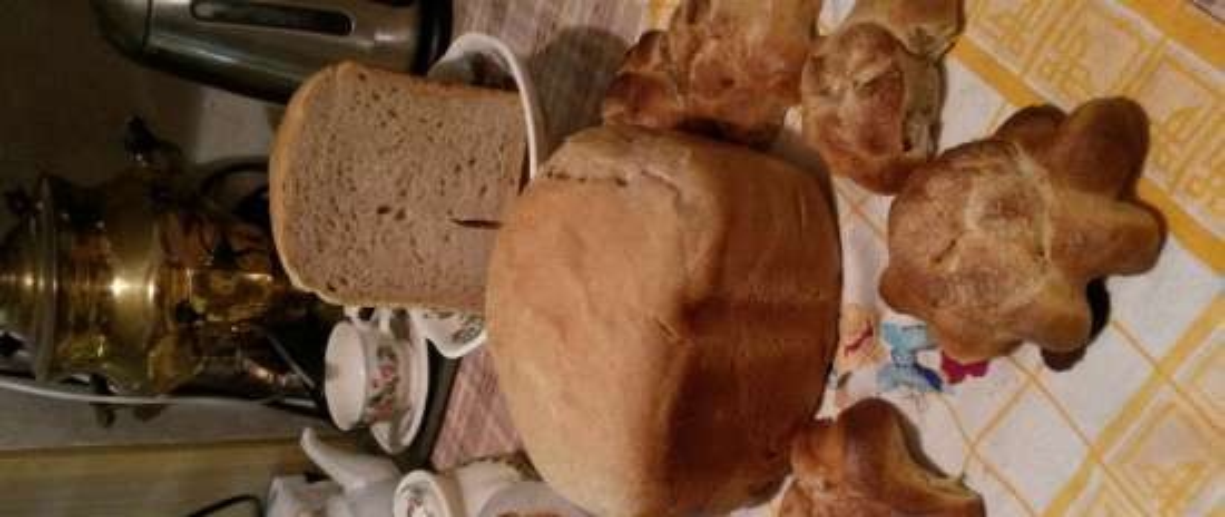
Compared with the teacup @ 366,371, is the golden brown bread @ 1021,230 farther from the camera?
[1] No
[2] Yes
[1] No
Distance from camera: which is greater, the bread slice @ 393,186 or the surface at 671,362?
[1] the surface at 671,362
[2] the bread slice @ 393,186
[2] the bread slice @ 393,186
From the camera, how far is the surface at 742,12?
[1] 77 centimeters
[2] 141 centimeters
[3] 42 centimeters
[1] 77 centimeters
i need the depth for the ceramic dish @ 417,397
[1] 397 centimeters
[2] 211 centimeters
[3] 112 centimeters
[3] 112 centimeters
